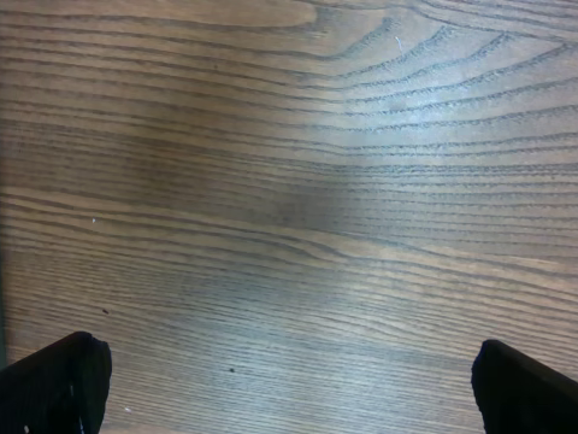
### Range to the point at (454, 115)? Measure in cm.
21.6 centimetres

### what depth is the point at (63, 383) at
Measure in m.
0.081 metres

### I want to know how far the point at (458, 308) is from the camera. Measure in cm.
24.4 centimetres

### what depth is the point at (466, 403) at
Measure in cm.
26.1 centimetres

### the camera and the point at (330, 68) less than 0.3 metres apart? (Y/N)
Y

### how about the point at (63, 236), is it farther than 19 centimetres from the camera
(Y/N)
Y

